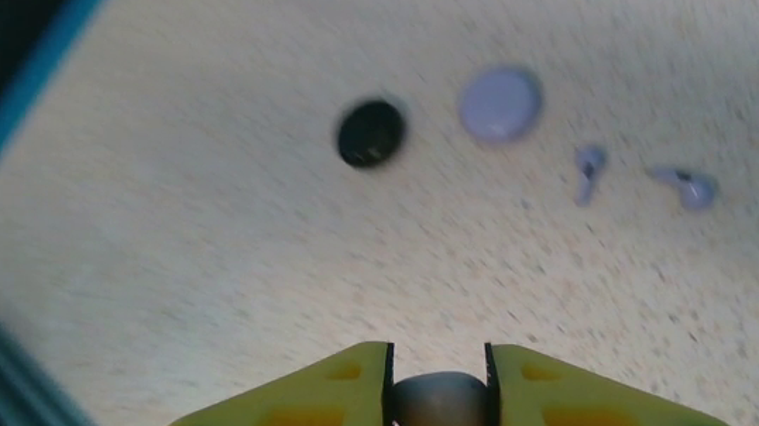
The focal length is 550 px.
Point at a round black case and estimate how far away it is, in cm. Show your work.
Pixel: (368, 133)
Endpoints: (371, 99), (371, 167)
Size in the image = 167 - 99 = 68 px
Real size ≈ 4.6 cm
Distance from the camera = focal length * real size / size in the image = 550 * 4.6 / 68 = 37.2 cm
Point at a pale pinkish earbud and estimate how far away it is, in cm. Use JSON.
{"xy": [443, 418], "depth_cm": 8.5}
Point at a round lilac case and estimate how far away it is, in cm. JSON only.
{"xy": [500, 103], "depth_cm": 33.0}
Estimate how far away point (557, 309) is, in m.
0.293
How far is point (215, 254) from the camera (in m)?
0.397
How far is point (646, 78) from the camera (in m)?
0.321
